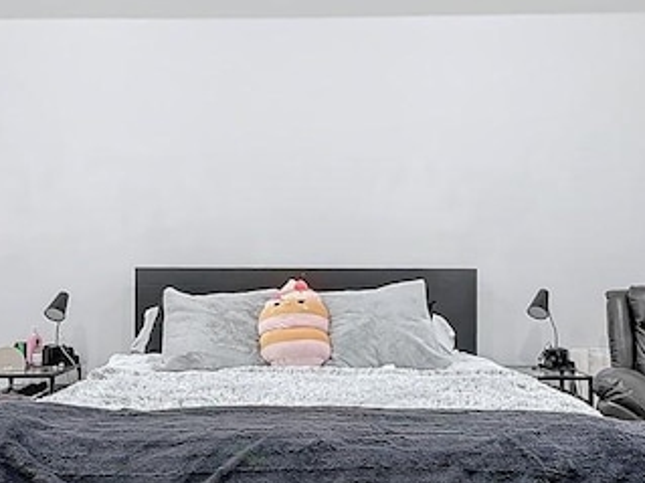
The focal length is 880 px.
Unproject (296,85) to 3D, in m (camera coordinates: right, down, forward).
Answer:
(-0.14, -0.85, 4.83)

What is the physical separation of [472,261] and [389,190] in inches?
23.3

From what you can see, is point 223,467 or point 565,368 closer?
point 223,467

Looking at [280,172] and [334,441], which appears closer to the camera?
[334,441]

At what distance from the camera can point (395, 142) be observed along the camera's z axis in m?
4.81

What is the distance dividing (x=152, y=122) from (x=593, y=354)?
105 inches

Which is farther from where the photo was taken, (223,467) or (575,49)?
(575,49)

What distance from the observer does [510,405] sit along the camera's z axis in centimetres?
278

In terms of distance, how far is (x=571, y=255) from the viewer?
4.77 metres

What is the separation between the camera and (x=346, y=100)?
190 inches

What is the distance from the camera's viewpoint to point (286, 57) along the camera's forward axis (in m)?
4.83

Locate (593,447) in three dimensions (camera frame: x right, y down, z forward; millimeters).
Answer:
(654, 498, 2112)

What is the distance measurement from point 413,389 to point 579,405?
567 mm

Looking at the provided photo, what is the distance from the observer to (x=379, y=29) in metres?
4.82

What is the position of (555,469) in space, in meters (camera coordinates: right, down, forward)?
(0.54, 0.54, 2.05)

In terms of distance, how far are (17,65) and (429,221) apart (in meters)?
2.43

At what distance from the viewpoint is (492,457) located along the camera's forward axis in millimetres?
2091

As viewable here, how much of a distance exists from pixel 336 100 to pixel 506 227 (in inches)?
45.5

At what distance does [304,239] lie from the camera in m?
4.80

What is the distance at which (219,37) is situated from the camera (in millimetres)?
4845

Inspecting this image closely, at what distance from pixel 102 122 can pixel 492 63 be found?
2160 mm
